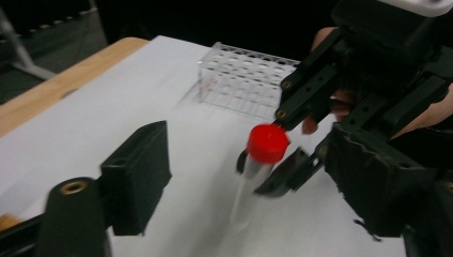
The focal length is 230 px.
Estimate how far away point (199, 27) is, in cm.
113.7
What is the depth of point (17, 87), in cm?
133.4
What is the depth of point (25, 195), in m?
0.25
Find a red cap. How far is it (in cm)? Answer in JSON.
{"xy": [268, 142], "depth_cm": 12.1}
